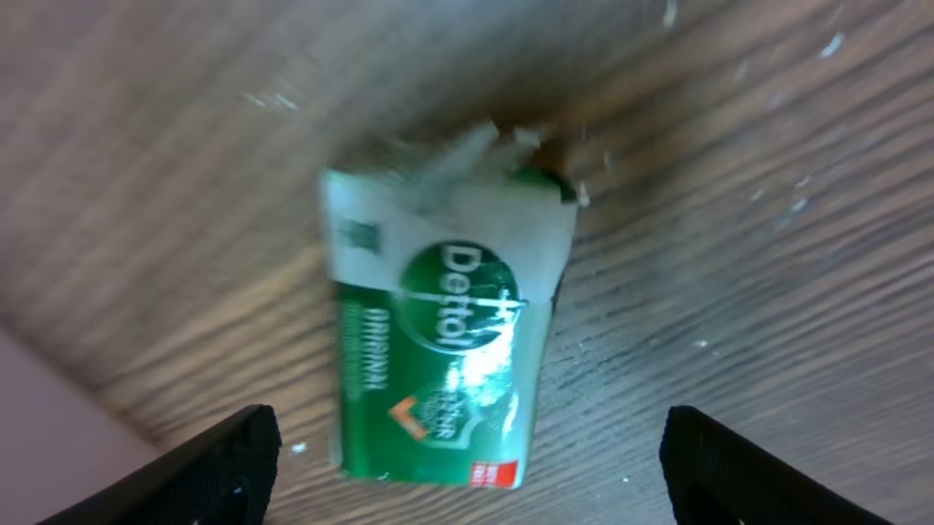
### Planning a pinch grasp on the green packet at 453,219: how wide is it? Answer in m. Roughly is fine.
roughly 0.05m

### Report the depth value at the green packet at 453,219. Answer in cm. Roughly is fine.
roughly 10cm

